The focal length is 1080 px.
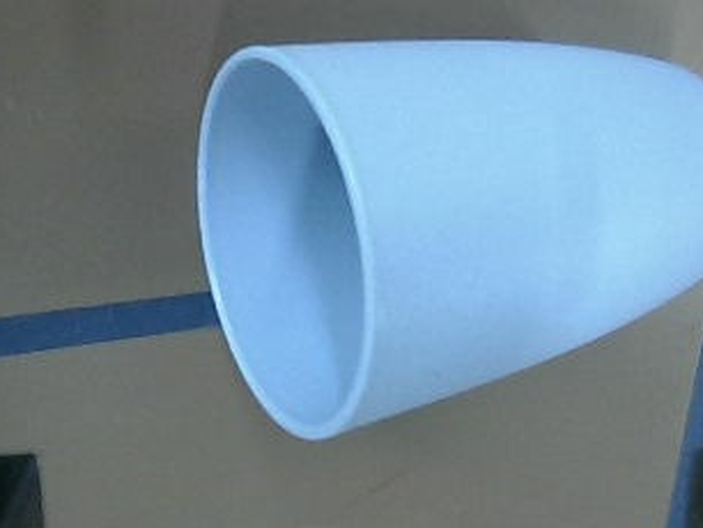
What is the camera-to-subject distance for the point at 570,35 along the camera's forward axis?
0.886ft

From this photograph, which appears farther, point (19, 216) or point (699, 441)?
point (699, 441)

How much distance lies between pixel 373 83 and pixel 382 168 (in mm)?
20

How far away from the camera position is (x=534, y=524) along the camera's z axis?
33.4 centimetres

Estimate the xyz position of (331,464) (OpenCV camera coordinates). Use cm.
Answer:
(-0.5, 5.4, 29.2)

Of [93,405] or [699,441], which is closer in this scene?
[93,405]

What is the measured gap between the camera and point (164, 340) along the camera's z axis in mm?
256

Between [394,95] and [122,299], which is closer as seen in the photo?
[394,95]

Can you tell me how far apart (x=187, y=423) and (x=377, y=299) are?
10.4 centimetres

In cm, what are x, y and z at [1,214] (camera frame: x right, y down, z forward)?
(-7.5, -1.1, 22.7)

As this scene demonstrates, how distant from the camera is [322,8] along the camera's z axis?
0.786 feet

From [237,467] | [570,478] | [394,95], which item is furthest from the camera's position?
[570,478]

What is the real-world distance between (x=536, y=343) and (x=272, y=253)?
0.200 ft

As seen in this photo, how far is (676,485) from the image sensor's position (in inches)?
13.92

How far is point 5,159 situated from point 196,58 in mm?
46

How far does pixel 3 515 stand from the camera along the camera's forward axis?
0.126 metres

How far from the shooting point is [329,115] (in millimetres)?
184

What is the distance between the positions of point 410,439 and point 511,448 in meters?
0.035

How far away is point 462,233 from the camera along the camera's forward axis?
18.8 cm

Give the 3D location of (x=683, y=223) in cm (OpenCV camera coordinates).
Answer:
(6.7, -0.8, 22.3)

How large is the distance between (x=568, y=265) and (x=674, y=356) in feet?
0.462

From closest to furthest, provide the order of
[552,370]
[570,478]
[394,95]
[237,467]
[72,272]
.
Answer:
[394,95] < [72,272] < [237,467] < [552,370] < [570,478]

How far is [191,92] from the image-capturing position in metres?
0.235
